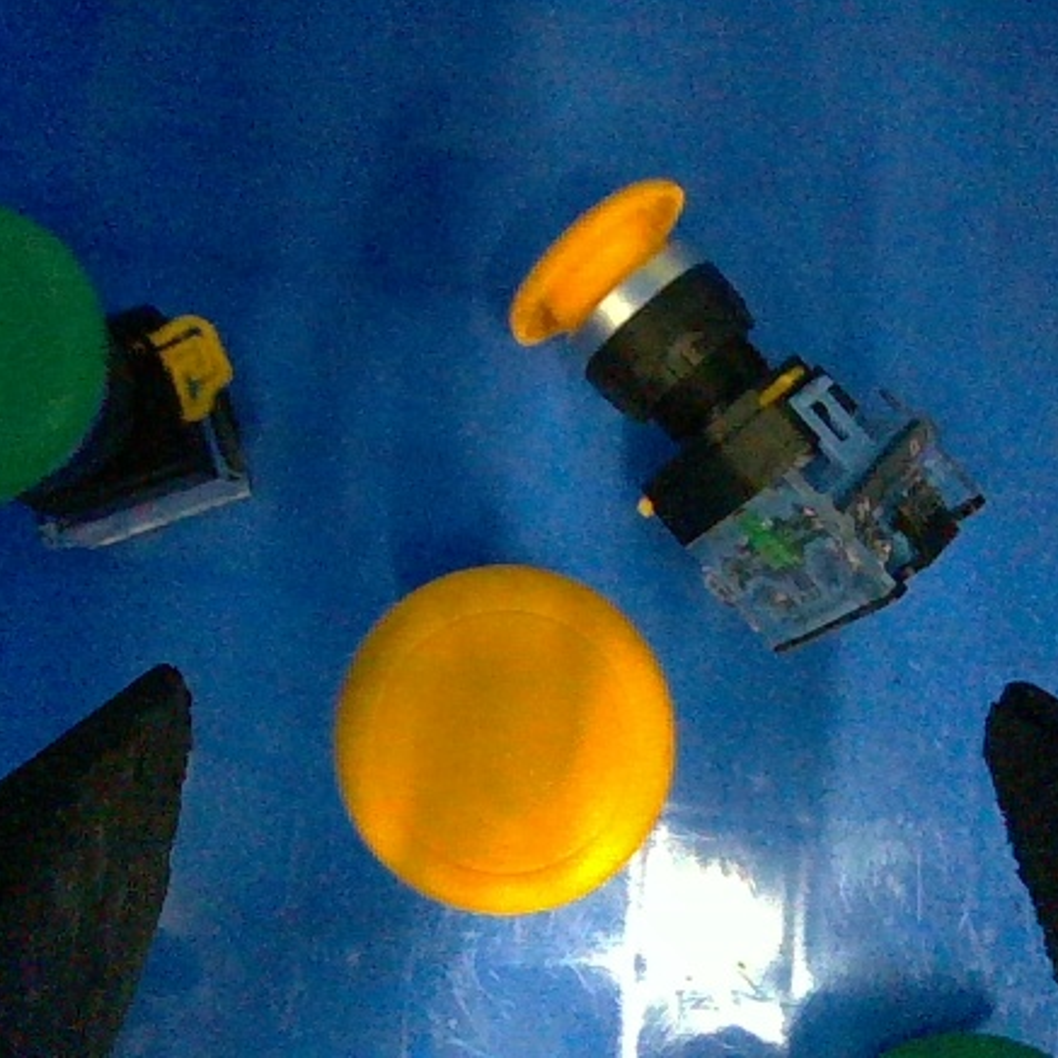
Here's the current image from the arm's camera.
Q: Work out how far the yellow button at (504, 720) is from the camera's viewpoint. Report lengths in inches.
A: ~4.2 inches
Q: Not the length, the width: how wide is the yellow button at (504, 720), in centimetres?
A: ~3.8 centimetres
